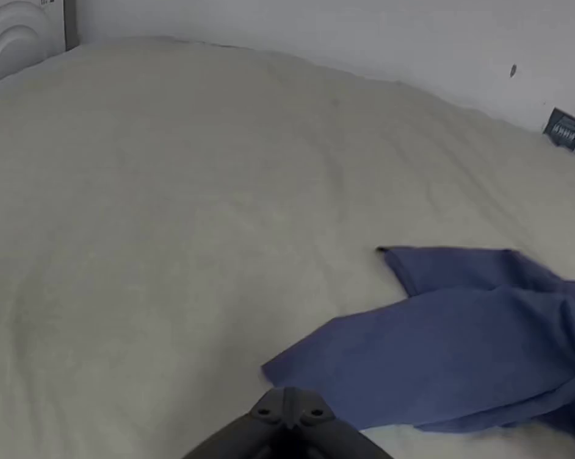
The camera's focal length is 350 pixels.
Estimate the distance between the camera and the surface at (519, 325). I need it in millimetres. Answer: 285
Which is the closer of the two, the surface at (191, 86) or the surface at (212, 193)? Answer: surface at (212, 193)
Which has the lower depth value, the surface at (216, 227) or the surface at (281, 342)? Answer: surface at (281, 342)
